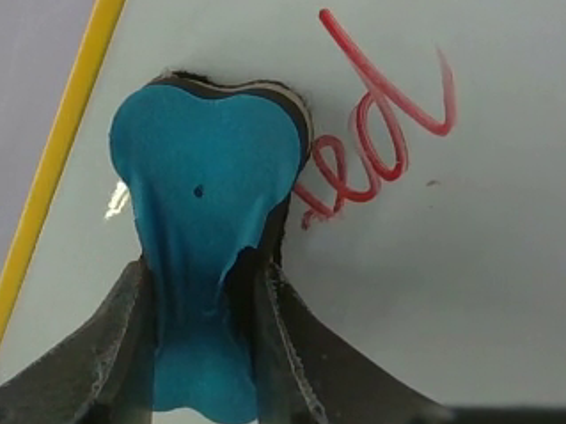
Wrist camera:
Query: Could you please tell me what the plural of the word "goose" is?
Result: Geese
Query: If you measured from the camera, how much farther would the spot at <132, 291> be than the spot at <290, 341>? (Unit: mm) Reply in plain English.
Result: Subtracting the depth of the spot at <290, 341> from that of the spot at <132, 291> gives 21 mm.
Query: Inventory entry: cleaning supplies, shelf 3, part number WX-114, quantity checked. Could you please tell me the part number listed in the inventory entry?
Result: WX-114
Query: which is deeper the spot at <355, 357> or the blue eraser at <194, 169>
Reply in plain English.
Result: Of the two, the spot at <355, 357> and the blue eraser at <194, 169>, the farther is the blue eraser at <194, 169>.
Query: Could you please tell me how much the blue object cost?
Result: I can't tell its price from the photo.
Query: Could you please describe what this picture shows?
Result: A dark gripper holds a blue bone-shaped eraser against a white surface with a red scribble on it and a yellow strip along one side.
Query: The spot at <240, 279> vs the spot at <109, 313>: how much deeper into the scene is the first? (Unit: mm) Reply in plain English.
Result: The spot at <240, 279> sits deeper in the scene than the spot at <109, 313>, by 22 mm.
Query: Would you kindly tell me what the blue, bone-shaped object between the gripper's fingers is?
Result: An eraser
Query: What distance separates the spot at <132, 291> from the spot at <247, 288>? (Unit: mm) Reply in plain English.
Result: The distance separating the spot at <132, 291> and the spot at <247, 288> is roughly 23 mm.
